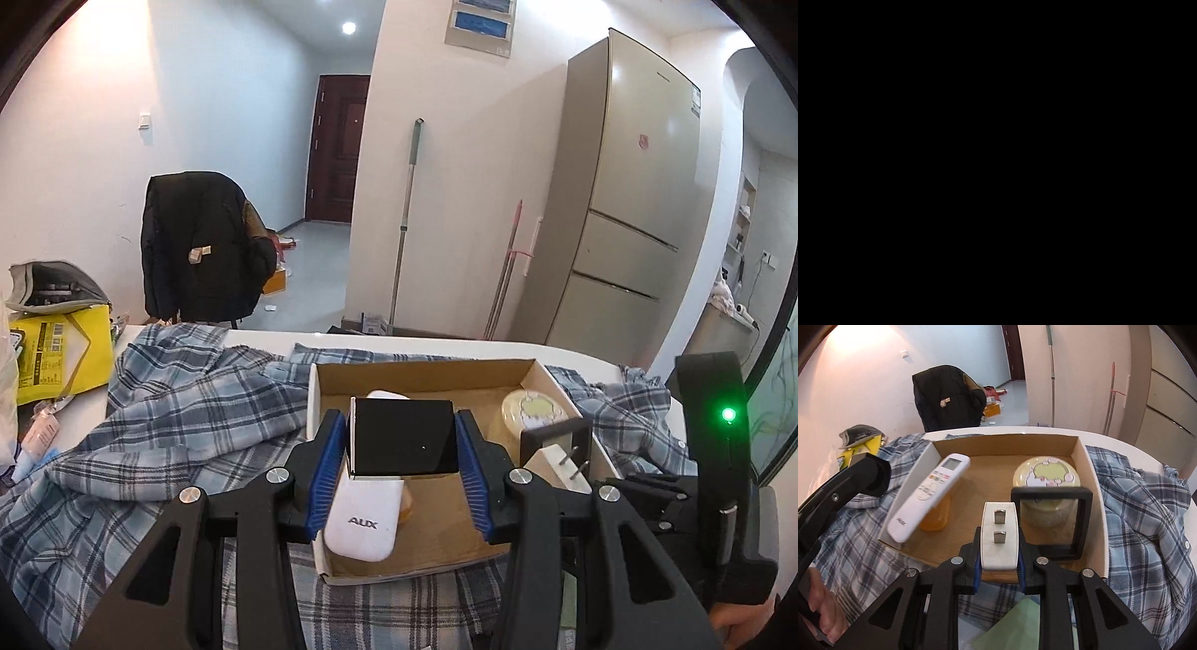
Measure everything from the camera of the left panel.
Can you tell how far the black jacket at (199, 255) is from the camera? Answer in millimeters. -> ~1025 mm
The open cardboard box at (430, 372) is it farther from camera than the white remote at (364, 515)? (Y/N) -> Y
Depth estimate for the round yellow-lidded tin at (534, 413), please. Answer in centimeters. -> ~23.7 cm
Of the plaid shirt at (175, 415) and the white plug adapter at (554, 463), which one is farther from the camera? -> the plaid shirt
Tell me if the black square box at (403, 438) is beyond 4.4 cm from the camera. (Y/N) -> Y
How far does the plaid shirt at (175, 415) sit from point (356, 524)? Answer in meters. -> ~0.190 m
